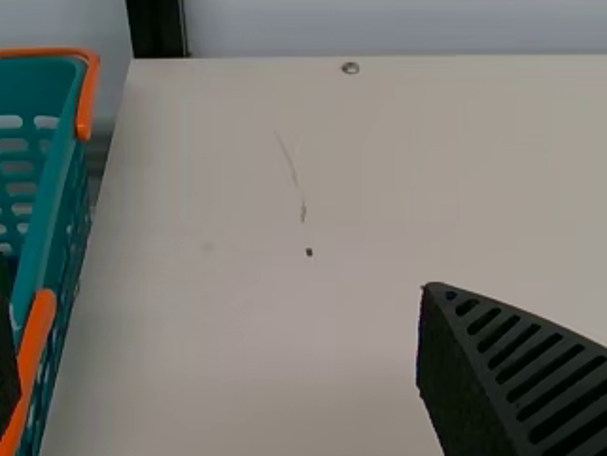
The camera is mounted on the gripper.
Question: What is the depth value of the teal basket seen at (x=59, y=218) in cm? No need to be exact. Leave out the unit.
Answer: 37

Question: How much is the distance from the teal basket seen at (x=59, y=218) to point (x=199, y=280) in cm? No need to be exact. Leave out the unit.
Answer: 9

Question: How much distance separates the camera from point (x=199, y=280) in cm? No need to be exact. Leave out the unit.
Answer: 42

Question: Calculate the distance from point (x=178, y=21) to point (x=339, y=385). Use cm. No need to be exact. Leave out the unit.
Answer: 35

